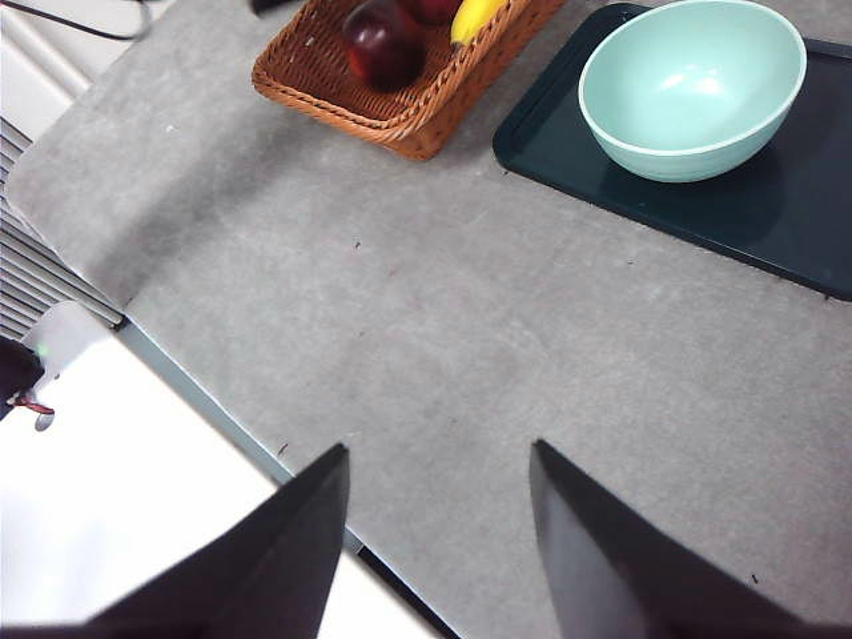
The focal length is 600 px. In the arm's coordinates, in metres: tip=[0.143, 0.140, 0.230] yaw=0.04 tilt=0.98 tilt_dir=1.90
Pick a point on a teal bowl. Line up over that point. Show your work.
Teal bowl: pixel (690, 85)
Spot straight below the gripper: (602, 595)
Offset right in the picture ~ 0.099 m
Offset up in the picture ~ 0.301 m
Picture right, in the arm's axes = (cos(yaw), sin(yaw)) = (cos(0.04), sin(0.04)) = (0.999, 0.040)
Picture up, in the arm's axes = (-sin(yaw), cos(yaw)) = (-0.040, 0.999)
Move = offset right * picture right + offset up * picture up = 0.099 * (0.999, 0.040) + 0.301 * (-0.040, 0.999) = (0.087, 0.305) m
Goal = tip + move = (0.143, 0.140) + (0.087, 0.305) = (0.230, 0.445) m
Length of the move = sqrt(0.087**2 + 0.305**2) = 0.317 m
Already lined up (within 0.02 m)? 0.317 >= 0.02, so no
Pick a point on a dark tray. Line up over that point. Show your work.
Dark tray: pixel (776, 213)
Spot straight below the gripper: (602, 595)
Offset right in the picture ~ 0.124 m
Offset up in the picture ~ 0.195 m
Picture right, in the arm's axes = (cos(yaw), sin(yaw)) = (cos(0.04), sin(0.04)) = (0.999, 0.040)
Picture up, in the arm's axes = (-sin(yaw), cos(yaw)) = (-0.040, 0.999)
Move = offset right * picture right + offset up * picture up = 0.124 * (0.999, 0.040) + 0.195 * (-0.040, 0.999) = (0.116, 0.200) m
Goal = tip + move = (0.143, 0.140) + (0.116, 0.200) = (0.259, 0.340) m
Length of the move = sqrt(0.116**2 + 0.200**2) = 0.231 m
Already lined up (within 0.02 m)? 0.231 >= 0.02, so no
